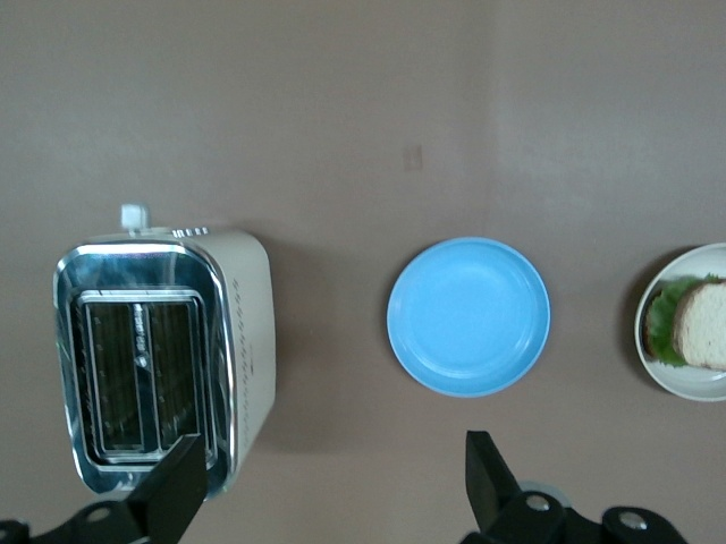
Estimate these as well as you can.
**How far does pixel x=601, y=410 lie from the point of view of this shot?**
~57.4 cm

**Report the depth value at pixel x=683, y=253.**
~54.3 cm

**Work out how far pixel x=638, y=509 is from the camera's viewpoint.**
~9.8 cm

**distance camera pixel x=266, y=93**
~51.8 cm

